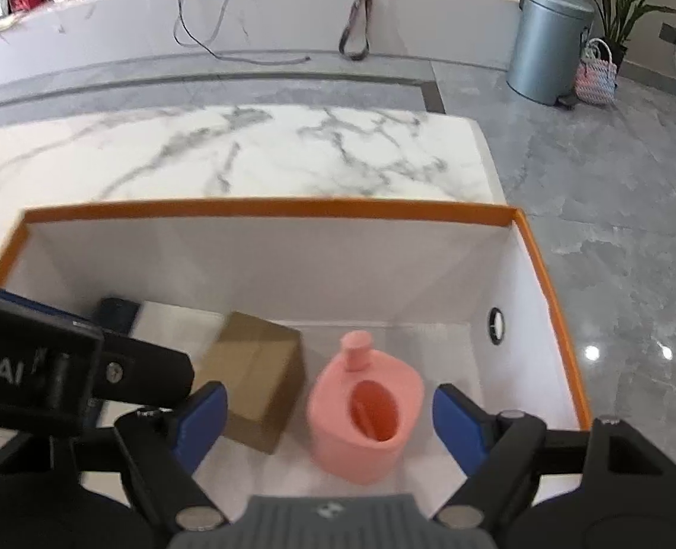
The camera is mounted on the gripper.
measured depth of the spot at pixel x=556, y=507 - 5 cm
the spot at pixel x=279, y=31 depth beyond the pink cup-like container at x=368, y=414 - 126 cm
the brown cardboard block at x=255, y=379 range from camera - 23 cm
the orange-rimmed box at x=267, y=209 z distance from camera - 23 cm
